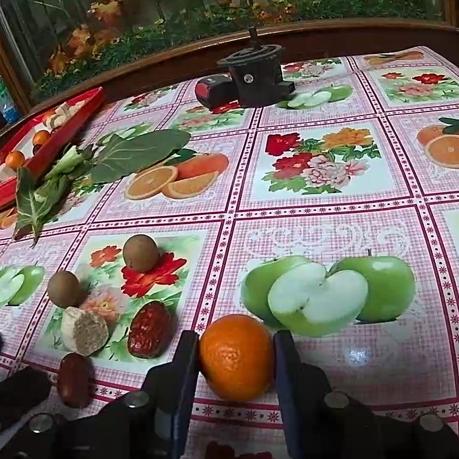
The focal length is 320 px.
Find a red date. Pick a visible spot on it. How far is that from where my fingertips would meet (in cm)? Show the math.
Where the fingertips would meet: pixel (236, 348), depth ≈ 12.9 cm
Red date: pixel (149, 333), depth ≈ 14.3 cm
Forward = object depth - fingertip depth = 14.3 - 12.9 = 1.4 cm
Right of the fingertips ≈ -4.0 cm
Down from the fingertips ≈ -0.2 cm
Straight-line distance = √(forward² + right² + down²) = √(1.4² + (-4.0)² + (-0.2)²) = 4.2 cm
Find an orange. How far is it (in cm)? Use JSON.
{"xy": [235, 347], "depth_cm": 10.5}
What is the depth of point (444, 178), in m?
0.169
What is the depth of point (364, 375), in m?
0.116
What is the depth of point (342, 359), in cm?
12.4
